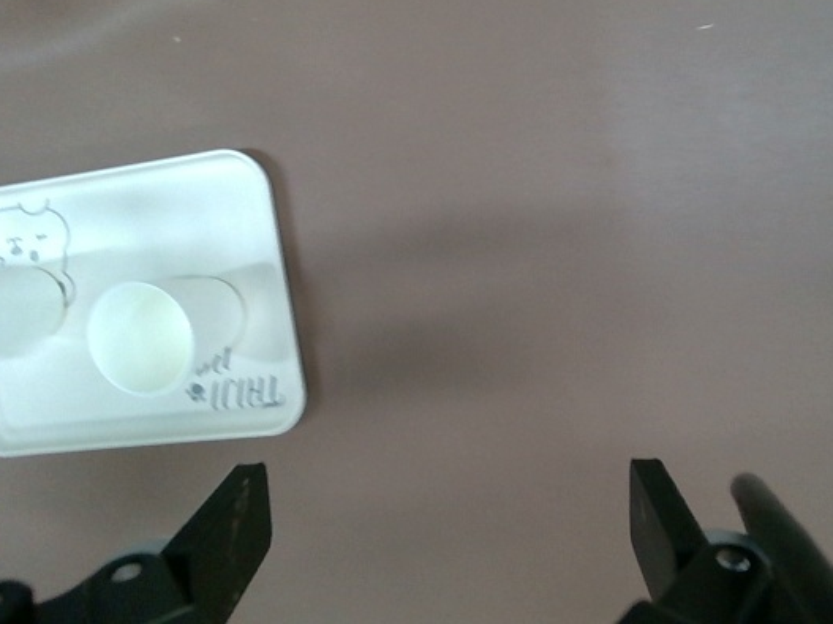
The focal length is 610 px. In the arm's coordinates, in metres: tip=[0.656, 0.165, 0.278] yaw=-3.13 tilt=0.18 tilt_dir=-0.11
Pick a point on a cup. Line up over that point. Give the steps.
Cup: pixel (154, 330)
Where the gripper would land: (539, 293)
Gap right in the image: about -0.263 m
Gap up in the image: about -0.021 m
Image right, in the arm's axes = (cos(yaw), sin(yaw)) = (cos(-3.13), sin(-3.13)) = (-1.000, -0.012)
Image up, in the arm's axes = (-sin(yaw), cos(yaw)) = (0.012, -1.000)
Move = gap right * image right + gap up * image up = -0.263 * (-1.000, -0.012) + (-0.021) * (0.012, -1.000) = (0.263, 0.024) m
Target = tip + move = (0.656, 0.165) + (0.263, 0.024) = (0.919, 0.189) m
Length of the move = sqrt(0.263^2 + 0.024^2) = 0.264 m
Lined up before moving (within 0.02 m)? 0.264 >= 0.02, so no
